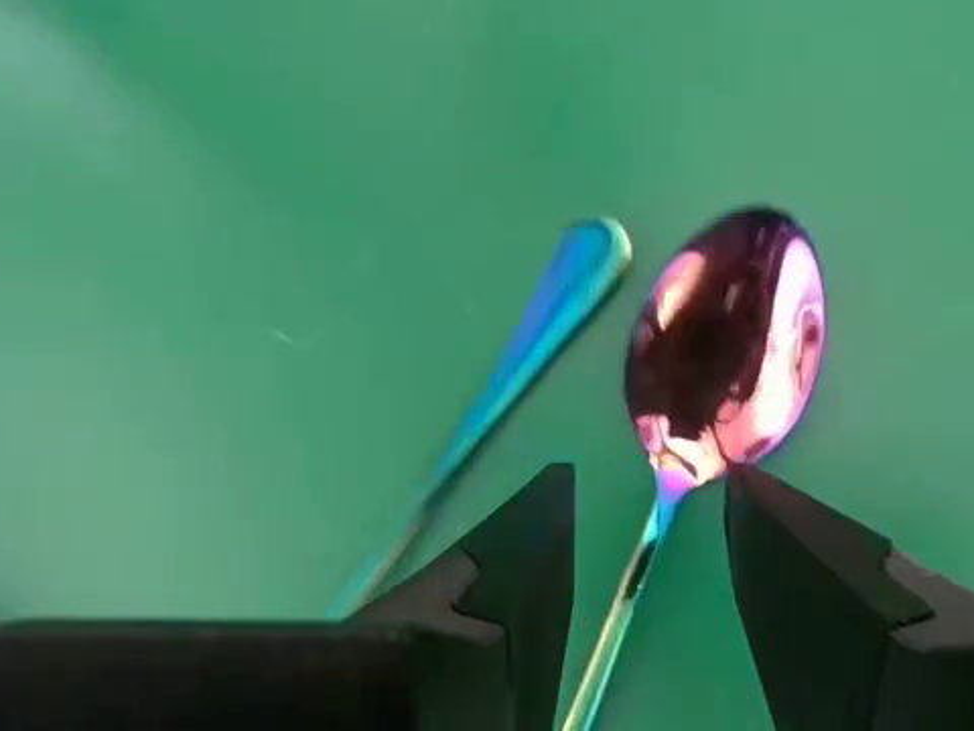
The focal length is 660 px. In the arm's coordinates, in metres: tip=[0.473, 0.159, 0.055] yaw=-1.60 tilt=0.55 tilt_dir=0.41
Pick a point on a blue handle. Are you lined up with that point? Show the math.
Blue handle: pixel (522, 356)
Going straight down, the gripper lands at: (670, 476)
Offset right in the picture ≈ -0.038 m
Offset up in the picture ≈ 0.029 m
Picture right, in the arm's axes = (cos(yaw), sin(yaw)) = (cos(-1.60), sin(-1.60)) = (-0.029, -1.000)
Picture up, in the arm's axes = (-sin(yaw), cos(yaw)) = (1.000, -0.029)
Move = offset right × picture right + offset up × picture up = -0.038 × (-0.029, -1.000) + 0.029 × (1.000, -0.029) = (0.030, 0.037) m
Target = tip + move = (0.473, 0.159) + (0.030, 0.037) = (0.503, 0.196) m
Distance to move = √(0.030² + 0.037²) = 0.048 m
Lined up (within 0.02 m)? 0.048 ≥ 0.02, so no
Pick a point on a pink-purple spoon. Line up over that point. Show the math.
Pink-purple spoon: pixel (727, 348)
Going straight down, the gripper lands at: (670, 476)
Offset right in the picture ≈ 0.013 m
Offset up in the picture ≈ 0.025 m
Picture right, in the arm's axes = (cos(yaw), sin(yaw)) = (cos(-1.60), sin(-1.60)) = (-0.029, -1.000)
Picture up, in the arm's axes = (-sin(yaw), cos(yaw)) = (1.000, -0.029)
Move = offset right × picture right + offset up × picture up = 0.013 × (-0.029, -1.000) + 0.025 × (1.000, -0.029) = (0.025, -0.014) m
Target = tip + move = (0.473, 0.159) + (0.025, -0.014) = (0.498, 0.145) m
Distance to move = √(0.025² + (-0.014)²) = 0.029 m
Lined up already (within 0.02 m)? 0.029 ≥ 0.02, so no
